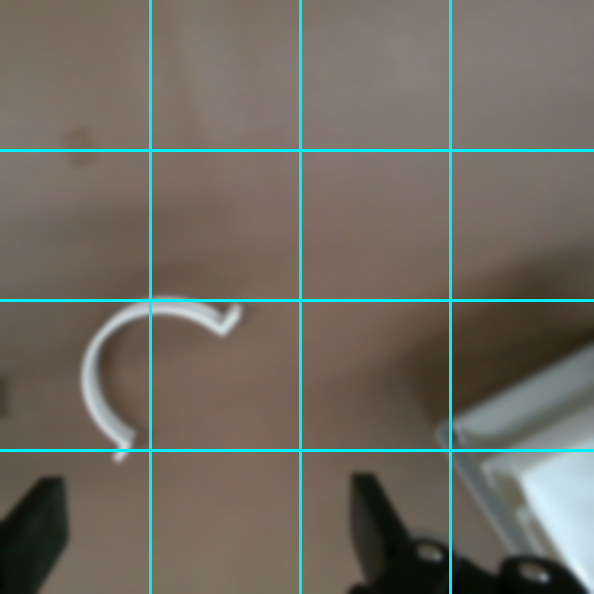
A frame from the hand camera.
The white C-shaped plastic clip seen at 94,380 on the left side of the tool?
Yes
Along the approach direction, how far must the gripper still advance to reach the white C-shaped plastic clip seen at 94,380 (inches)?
11.5 inches
